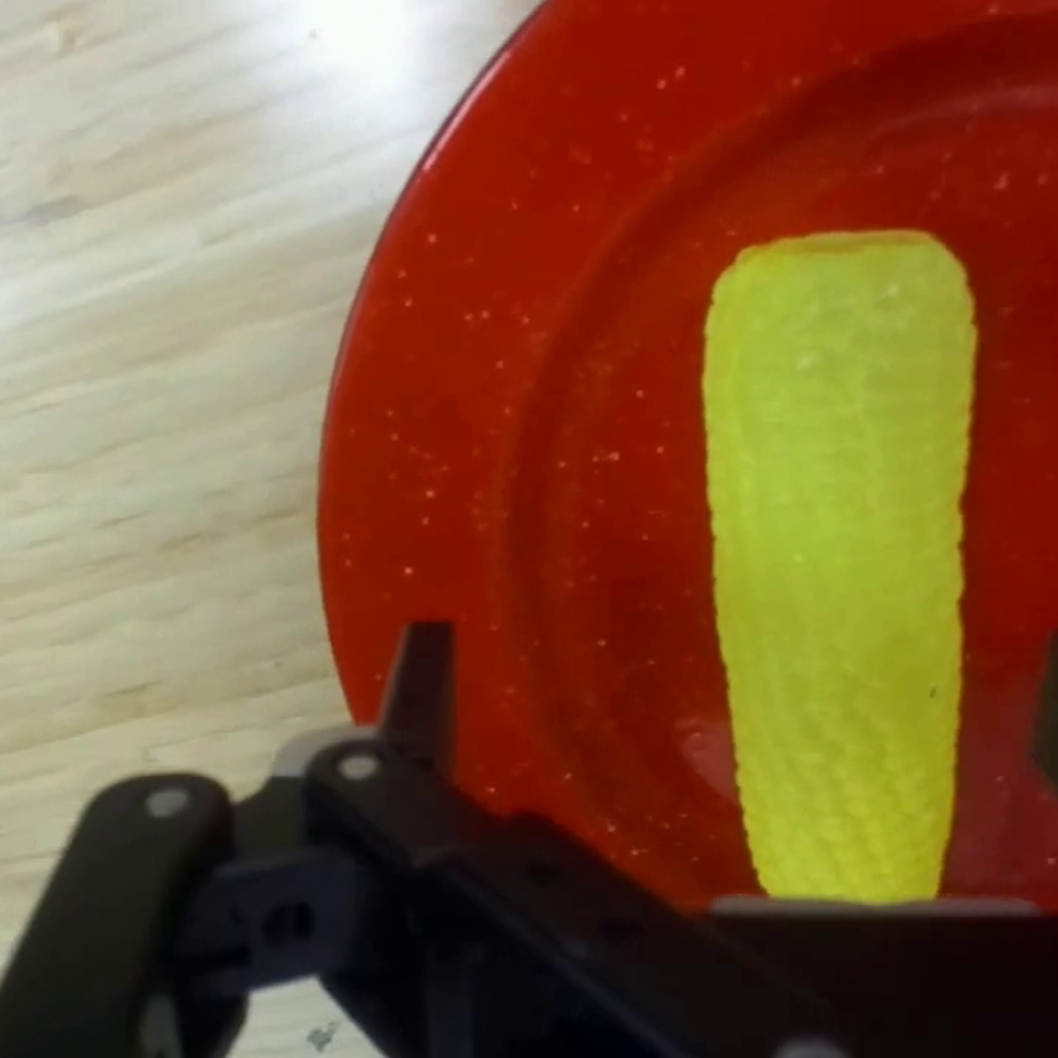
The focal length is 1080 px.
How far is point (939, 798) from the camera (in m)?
0.19
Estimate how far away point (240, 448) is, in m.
0.23
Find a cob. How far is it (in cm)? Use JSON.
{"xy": [841, 559], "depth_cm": 16.9}
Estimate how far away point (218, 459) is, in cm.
22.7
